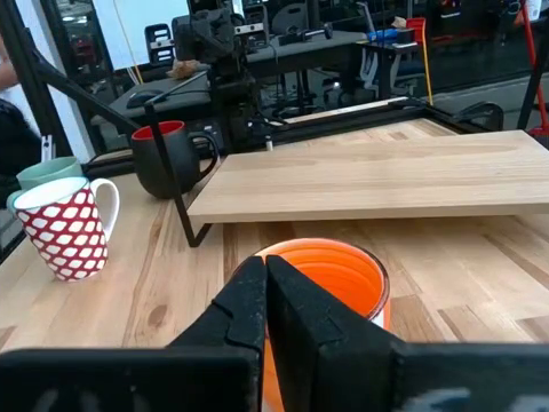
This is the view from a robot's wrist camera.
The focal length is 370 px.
Question: Please estimate the fingertips' distance from the orange mug at <335, 263>. Answer in cm.
Answer: It's 13.9 centimetres.

